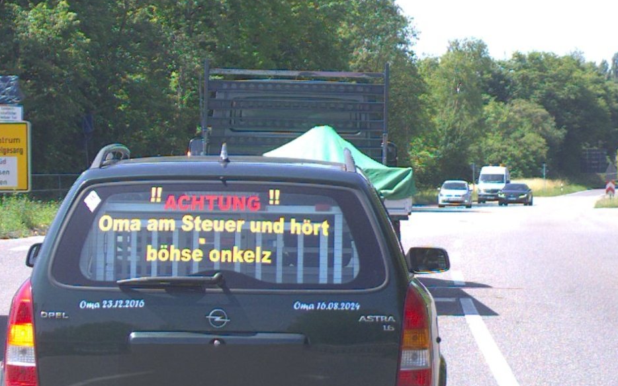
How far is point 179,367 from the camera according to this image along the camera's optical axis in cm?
791

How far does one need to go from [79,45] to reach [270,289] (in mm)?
67102

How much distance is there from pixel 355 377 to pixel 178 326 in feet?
2.09

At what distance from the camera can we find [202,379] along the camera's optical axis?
310 inches

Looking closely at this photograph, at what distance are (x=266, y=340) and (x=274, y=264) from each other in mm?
264

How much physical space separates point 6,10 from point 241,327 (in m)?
70.3

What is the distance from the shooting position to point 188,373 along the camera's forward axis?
310 inches

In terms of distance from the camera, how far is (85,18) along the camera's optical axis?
74.4 meters

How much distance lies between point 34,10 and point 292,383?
69421mm

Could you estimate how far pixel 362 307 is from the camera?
25.7 feet

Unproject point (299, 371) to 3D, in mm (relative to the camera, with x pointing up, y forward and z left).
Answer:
(-617, 7867, 32)

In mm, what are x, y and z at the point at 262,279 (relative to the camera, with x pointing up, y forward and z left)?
(-329, 8699, 178)

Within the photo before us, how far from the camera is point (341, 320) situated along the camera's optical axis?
7867mm

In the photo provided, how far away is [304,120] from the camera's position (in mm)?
24926

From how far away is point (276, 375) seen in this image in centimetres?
793

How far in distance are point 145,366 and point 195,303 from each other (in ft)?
0.92

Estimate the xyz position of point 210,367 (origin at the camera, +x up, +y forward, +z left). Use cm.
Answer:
(-60, 784, 34)

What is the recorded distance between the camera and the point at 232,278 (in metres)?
8.33
